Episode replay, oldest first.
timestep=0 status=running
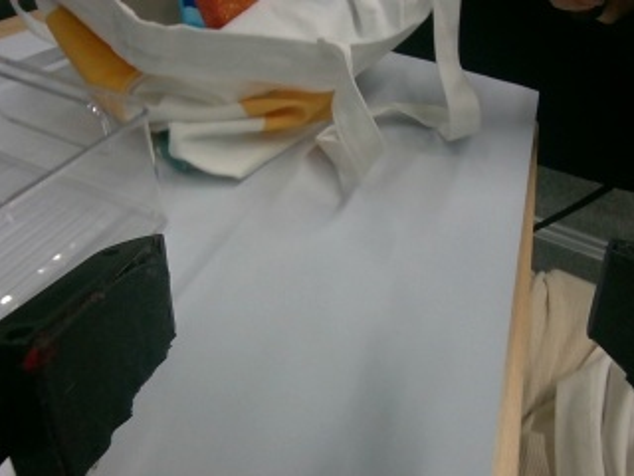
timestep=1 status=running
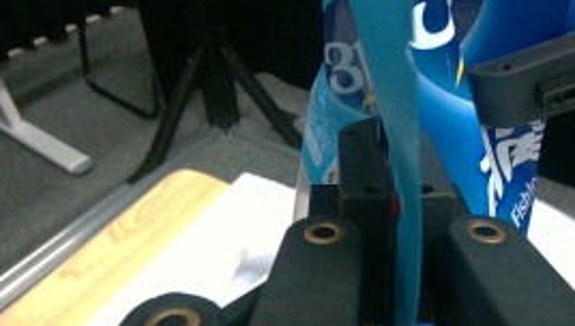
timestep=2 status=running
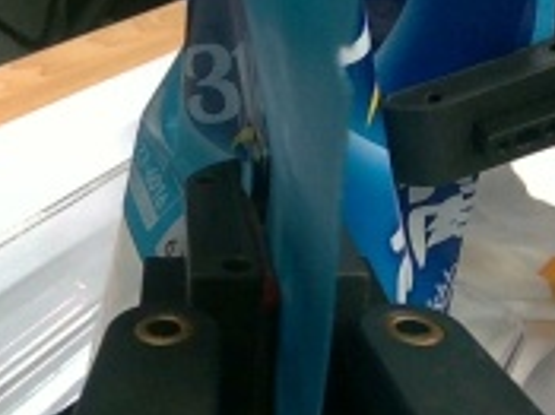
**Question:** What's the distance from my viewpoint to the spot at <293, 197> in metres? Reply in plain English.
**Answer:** Close to 0.076 meters.

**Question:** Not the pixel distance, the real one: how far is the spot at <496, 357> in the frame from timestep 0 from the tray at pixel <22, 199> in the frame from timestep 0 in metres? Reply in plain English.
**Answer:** About 0.231 meters, straight-line.

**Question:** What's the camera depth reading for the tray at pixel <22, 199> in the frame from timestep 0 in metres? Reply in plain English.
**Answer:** I'd say 0.177 meters.

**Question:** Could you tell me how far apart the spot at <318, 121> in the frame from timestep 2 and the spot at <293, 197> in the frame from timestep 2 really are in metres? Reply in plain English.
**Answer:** It comes to 0.011 meters.

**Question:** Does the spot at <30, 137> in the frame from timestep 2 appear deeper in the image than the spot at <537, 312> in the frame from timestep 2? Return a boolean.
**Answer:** True

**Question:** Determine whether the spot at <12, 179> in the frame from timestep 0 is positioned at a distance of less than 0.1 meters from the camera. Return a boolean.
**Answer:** False

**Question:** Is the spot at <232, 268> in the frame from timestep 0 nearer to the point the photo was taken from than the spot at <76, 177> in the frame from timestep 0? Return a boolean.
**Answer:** False

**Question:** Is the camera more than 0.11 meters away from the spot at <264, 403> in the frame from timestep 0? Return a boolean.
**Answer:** True

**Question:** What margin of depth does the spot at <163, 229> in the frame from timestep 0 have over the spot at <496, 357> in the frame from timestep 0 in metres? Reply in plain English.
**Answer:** Looks like 0.048 meters.

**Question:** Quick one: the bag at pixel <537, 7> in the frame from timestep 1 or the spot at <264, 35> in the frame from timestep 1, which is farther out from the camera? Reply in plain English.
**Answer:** The spot at <264, 35> in the frame from timestep 1, it's more distant.

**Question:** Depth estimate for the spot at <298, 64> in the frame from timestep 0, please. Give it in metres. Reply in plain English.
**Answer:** Depth: 0.274 meters.

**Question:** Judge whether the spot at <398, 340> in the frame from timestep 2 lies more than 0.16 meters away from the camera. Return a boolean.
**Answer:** False

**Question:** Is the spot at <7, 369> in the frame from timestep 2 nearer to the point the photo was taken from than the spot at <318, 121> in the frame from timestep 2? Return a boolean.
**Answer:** False

